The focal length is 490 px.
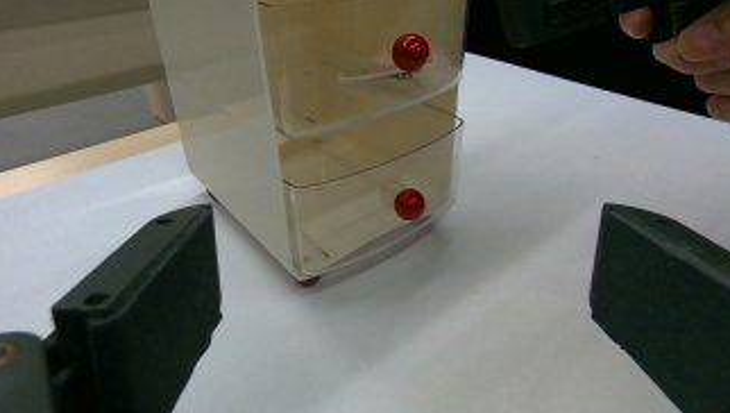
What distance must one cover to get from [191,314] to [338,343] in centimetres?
18.9

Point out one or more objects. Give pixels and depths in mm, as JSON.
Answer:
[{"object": "cabinet", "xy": [318, 94], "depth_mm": 222}]

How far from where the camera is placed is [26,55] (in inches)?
51.31

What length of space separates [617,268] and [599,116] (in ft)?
1.515

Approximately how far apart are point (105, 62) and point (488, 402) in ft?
5.062

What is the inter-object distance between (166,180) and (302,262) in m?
0.195

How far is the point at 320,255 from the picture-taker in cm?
27.0

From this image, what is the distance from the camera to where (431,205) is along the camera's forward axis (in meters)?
0.310

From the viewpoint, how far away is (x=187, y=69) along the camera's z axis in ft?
0.952

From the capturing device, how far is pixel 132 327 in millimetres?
64

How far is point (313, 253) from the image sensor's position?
10.52 inches

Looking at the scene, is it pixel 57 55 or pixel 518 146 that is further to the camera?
pixel 57 55

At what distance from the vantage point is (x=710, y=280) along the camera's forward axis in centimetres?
7.0

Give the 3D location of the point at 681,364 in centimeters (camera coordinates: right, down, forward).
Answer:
(5.0, 2.5, 7.8)

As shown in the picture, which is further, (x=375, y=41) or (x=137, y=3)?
(x=137, y=3)

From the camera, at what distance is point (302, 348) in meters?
0.259

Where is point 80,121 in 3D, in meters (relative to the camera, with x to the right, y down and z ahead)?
(-0.860, -0.257, 1.478)

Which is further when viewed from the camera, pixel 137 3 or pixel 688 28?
pixel 137 3
